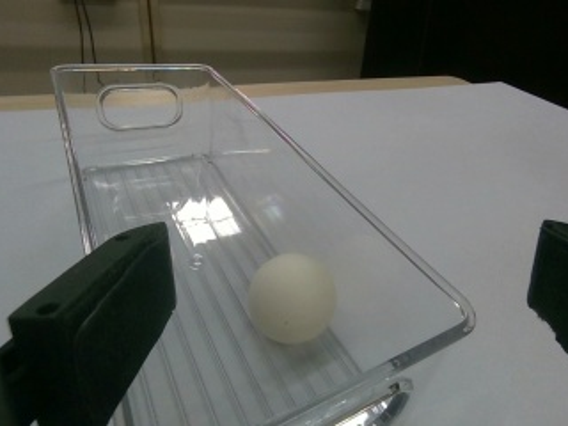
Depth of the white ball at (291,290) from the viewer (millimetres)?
Somewhere near 169 millimetres.
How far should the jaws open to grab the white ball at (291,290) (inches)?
Roughly 1.5 inches.
